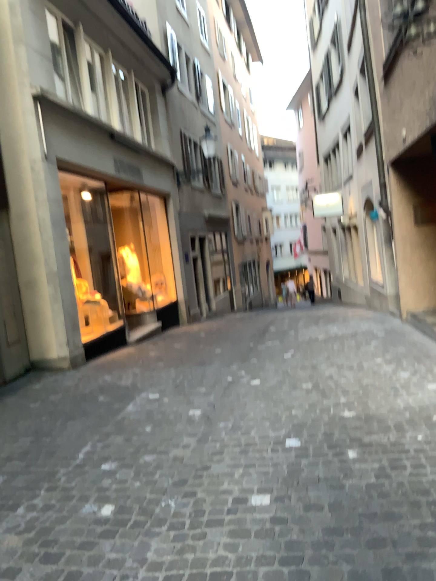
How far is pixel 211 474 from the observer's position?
9.55 feet

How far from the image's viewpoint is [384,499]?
238 centimetres

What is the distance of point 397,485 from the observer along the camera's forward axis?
2.49 metres

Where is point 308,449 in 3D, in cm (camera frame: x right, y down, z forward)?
(58, 104, 307)

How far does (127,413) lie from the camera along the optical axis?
420 cm

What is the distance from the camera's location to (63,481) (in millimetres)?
2998

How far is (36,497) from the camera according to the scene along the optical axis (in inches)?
111

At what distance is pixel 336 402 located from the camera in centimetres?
392

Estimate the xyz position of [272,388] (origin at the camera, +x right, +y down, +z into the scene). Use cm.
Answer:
(52, 98, 457)

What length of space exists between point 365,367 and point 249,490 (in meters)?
2.51

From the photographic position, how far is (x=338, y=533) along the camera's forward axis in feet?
7.13

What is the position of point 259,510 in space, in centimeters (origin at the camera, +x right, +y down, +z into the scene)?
(21, 114, 244)

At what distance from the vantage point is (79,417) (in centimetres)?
416

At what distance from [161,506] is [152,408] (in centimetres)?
169

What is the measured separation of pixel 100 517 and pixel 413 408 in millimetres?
2297
